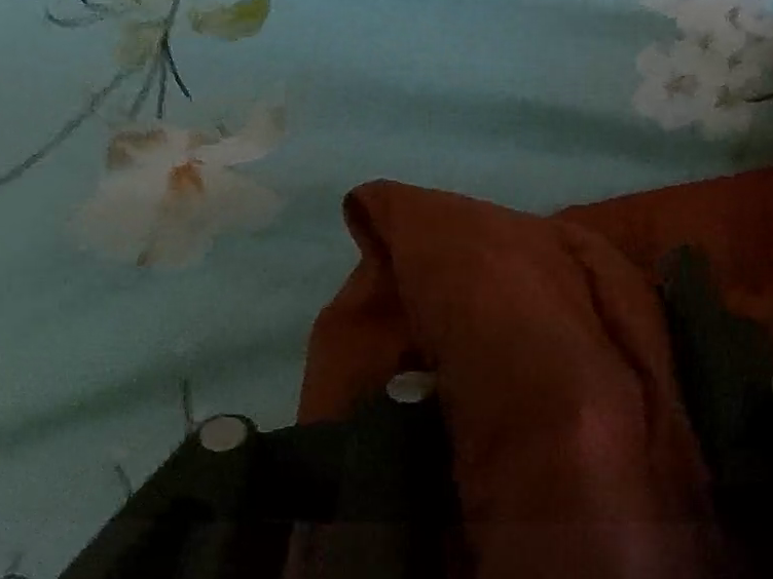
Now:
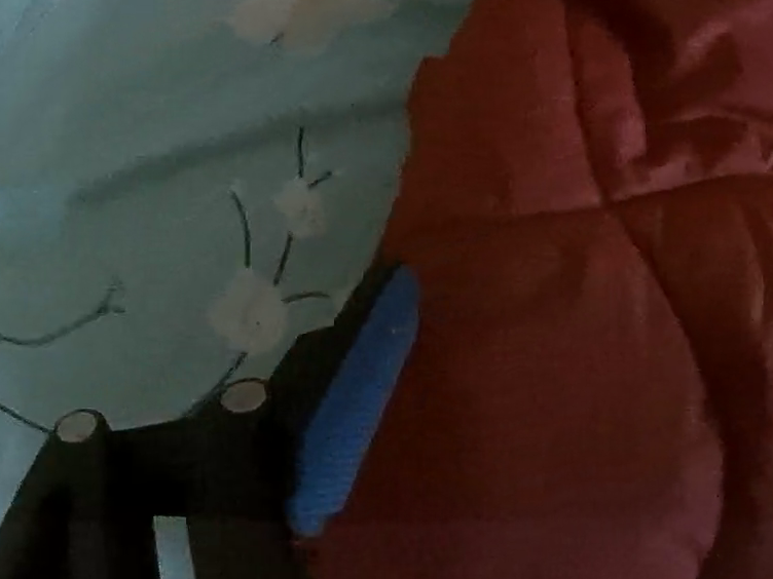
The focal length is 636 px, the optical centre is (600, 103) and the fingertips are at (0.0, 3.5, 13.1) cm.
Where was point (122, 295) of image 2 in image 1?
[25, 565]
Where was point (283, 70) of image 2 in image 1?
[155, 293]
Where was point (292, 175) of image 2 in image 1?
[180, 435]
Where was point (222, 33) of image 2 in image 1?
[77, 256]
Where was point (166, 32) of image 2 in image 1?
[20, 248]
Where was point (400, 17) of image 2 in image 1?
[293, 215]
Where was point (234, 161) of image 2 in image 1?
[114, 426]
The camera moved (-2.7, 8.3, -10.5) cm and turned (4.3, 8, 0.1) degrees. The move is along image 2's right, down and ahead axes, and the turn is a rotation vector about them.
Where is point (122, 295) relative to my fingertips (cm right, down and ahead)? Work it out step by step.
Match in image 1: (25, 565)
Lens distortion: too large to triangulate
Depth by eye ≈ 15.6 cm
Right of the camera ≈ -15.5 cm
Down from the camera ≈ 6.2 cm
From the fingertips = (right, down, depth) - fingertips = (-15.5, 6.2, 15.6) - (0.0, 3.5, 13.1) = (-15.5, 2.7, 2.5) cm
Would closing now pinch that exact spot? no
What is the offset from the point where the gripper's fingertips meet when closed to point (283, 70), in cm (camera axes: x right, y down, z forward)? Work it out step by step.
Match in image 1: (155, 293)
Lens distortion: too large to triangulate
Depth by eye ≈ 22.7 cm
Right of the camera ≈ -12.4 cm
Down from the camera ≈ -1.3 cm
From the fingertips = (right, down, depth) - fingertips = (-12.4, -1.3, 22.7) - (0.0, 3.5, 13.1) = (-12.4, -4.8, 9.6) cm
Would closing now pinch that exact spot? no
